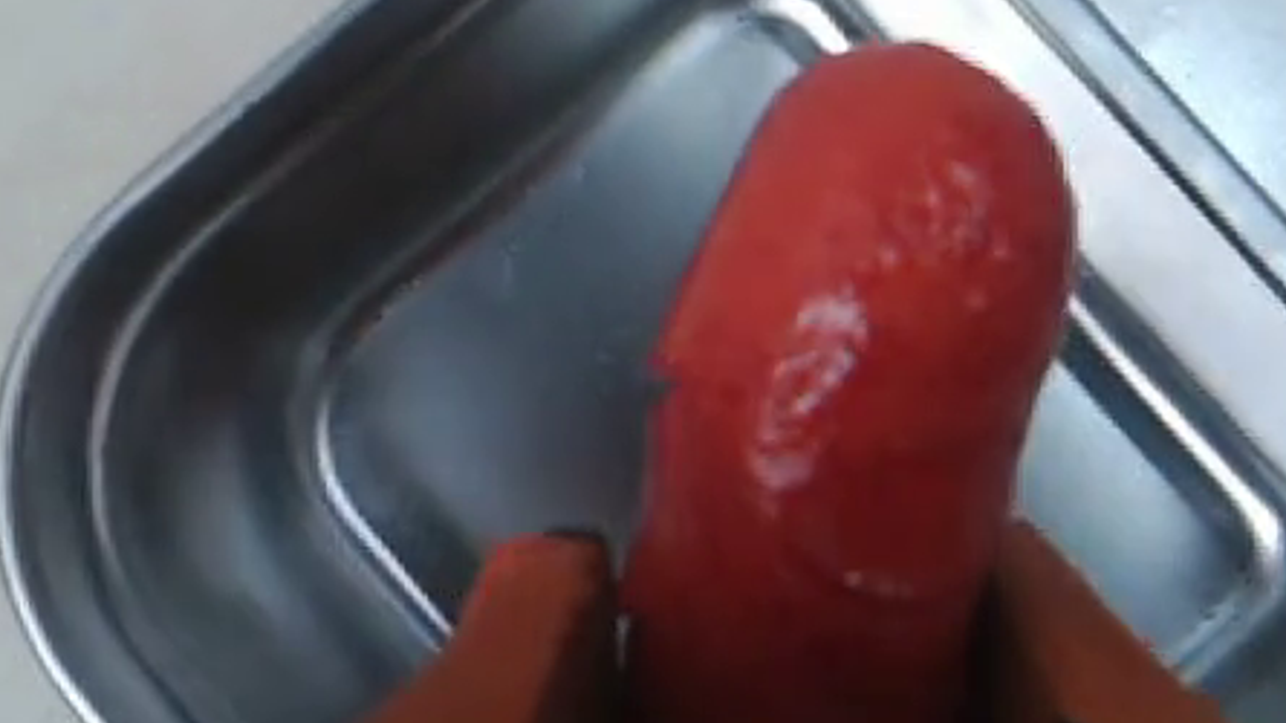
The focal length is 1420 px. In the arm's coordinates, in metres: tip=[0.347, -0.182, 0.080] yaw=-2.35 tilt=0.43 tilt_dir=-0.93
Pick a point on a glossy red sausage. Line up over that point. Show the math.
Glossy red sausage: pixel (848, 467)
Going straight down, the gripper lands at: (790, 638)
Gap right in the picture ≈ 0.002 m
Gap up in the picture ≈ 0.017 m
Picture right, in the arm's axes = (cos(yaw), sin(yaw)) = (cos(-2.35), sin(-2.35)) = (-0.703, -0.711)
Picture up, in the arm's axes = (-sin(yaw), cos(yaw)) = (0.711, -0.703)
Move = gap right × picture right + gap up × picture up = 0.002 × (-0.703, -0.711) + 0.017 × (0.711, -0.703) = (0.011, -0.013) m
New position = tip + move = (0.347, -0.182) + (0.011, -0.013) = (0.358, -0.195) m
Length of the move = √(0.011² + (-0.013)²) = 0.017 m
Lined up before moving (within 0.02 m)? 0.017 < 0.02, so yes
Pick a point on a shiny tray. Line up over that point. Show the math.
Shiny tray: pixel (166, 498)
Going straight down, the gripper lands at: (790, 638)
Gap right in the picture ≈ -0.067 m
Gap up in the picture ≈ 0.007 m
Picture right, in the arm's axes = (cos(yaw), sin(yaw)) = (cos(-2.35), sin(-2.35)) = (-0.703, -0.711)
Picture up, in the arm's axes = (-sin(yaw), cos(yaw)) = (0.711, -0.703)
Move = gap right × picture right + gap up × picture up = -0.067 × (-0.703, -0.711) + 0.007 × (0.711, -0.703) = (0.052, 0.043) m
New position = tip + move = (0.347, -0.182) + (0.052, 0.043) = (0.399, -0.139) m
Length of the move = √(0.052² + 0.043²) = 0.067 m
Lined up before moving (within 0.02 m)? 0.067 ≥ 0.02, so no
